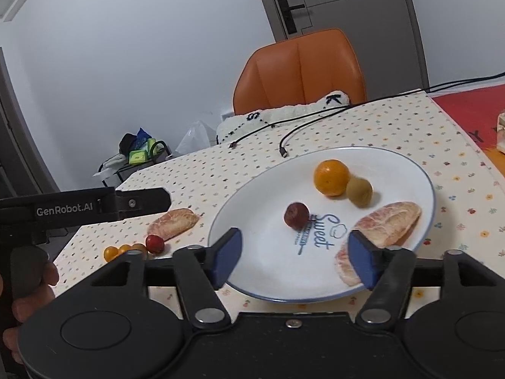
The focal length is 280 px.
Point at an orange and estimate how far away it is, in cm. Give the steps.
Location: (330, 177)
Opposite edges: (331, 159), (331, 196)
Span in pixels = 196 − 159 = 37 px
Real span ≈ 3.8 cm
Distance = focal length × real span / span in pixels = 280 × 3.8 / 37 = 28.8 cm
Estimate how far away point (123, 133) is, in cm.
194.8
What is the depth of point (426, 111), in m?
0.440
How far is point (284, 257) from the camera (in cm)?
25.1
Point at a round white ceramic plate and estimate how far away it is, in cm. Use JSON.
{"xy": [282, 264], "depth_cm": 24.4}
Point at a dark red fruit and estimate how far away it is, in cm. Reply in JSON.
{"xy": [153, 242], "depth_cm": 30.8}
